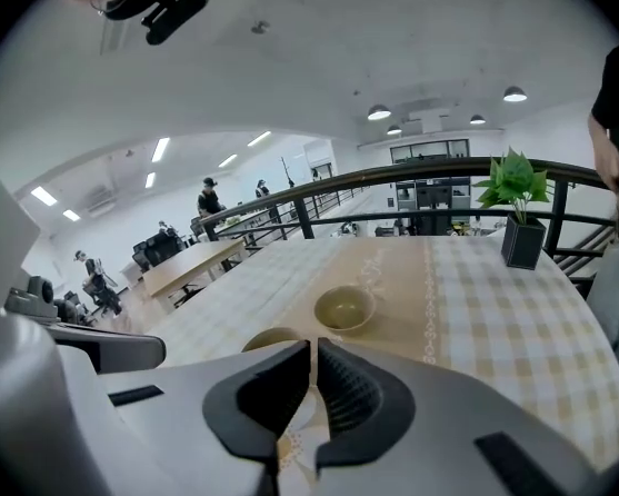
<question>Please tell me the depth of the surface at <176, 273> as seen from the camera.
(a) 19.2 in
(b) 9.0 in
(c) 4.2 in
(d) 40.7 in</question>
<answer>d</answer>
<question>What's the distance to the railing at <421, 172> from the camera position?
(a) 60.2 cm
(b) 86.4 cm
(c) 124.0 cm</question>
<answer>a</answer>
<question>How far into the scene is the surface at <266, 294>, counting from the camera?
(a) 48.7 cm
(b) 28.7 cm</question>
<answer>a</answer>
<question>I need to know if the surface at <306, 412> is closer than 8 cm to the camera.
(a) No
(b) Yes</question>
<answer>a</answer>
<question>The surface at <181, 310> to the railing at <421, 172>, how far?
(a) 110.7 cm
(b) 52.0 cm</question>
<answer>a</answer>
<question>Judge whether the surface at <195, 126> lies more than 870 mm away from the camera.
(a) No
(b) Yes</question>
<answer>b</answer>
